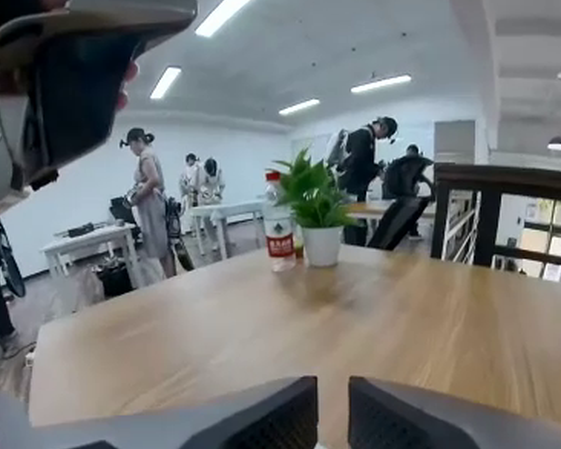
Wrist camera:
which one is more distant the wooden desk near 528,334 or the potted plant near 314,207 The potted plant is further away.
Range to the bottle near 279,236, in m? Roughly 0.591 metres from the viewpoint.
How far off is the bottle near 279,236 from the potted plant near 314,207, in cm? Around 11.6 centimetres, point to point.
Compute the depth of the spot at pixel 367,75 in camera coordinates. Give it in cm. 528.6 centimetres from the camera.
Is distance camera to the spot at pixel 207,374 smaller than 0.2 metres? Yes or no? No
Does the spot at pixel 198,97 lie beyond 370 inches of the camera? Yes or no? No
